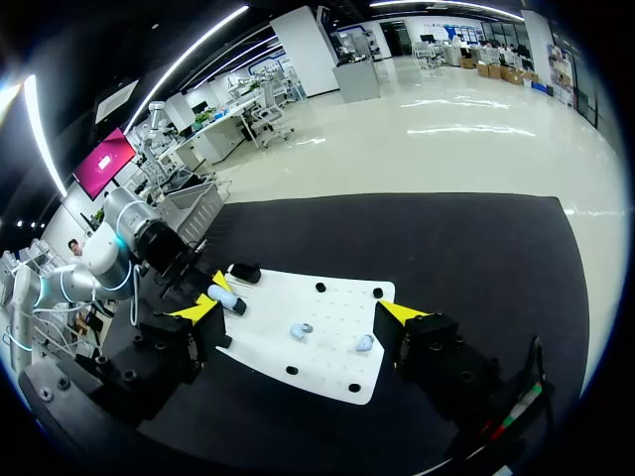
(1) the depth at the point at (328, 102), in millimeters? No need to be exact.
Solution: 3758 mm.
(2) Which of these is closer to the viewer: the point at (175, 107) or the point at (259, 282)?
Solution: The point at (259, 282).
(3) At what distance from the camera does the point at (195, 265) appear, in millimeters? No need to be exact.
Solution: 323 mm.
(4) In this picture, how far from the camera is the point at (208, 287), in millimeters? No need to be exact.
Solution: 297 mm.
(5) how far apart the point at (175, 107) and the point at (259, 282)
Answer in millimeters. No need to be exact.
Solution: 6565 mm.
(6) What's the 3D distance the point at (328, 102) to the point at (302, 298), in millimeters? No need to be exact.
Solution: 4470 mm.
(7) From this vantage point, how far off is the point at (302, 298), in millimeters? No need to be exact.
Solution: 287 mm.
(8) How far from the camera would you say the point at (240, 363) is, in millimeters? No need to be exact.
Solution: 249 mm.
